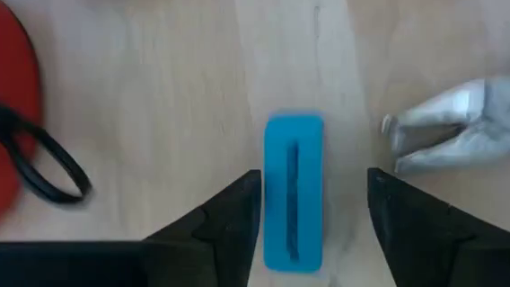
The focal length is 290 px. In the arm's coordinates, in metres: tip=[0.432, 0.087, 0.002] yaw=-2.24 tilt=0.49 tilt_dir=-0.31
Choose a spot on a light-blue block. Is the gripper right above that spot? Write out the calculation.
Light-blue block: pixel (294, 192)
Going straight down, the gripper lands at: (312, 179)
Gap right in the image ≈ -0.008 m
Gap up in the image ≈ -0.005 m
Image right, in the arm's axes = (cos(yaw), sin(yaw)) = (cos(-2.24), sin(-2.24)) = (-0.620, -0.784)
Image up, in the arm's axes = (-sin(yaw), cos(yaw)) = (0.784, -0.620)
Move = gap right × image right + gap up × image up = -0.008 × (-0.620, -0.784) + (-0.005) × (0.784, -0.620) = (0.001, 0.009) m
Goal = tip + move = (0.432, 0.087) + (0.001, 0.009) = (0.433, 0.096) m
Distance to move = √(0.001² + 0.009²) = 0.009 m
Lined up (within 0.02 m)? 0.009 < 0.02, so yes
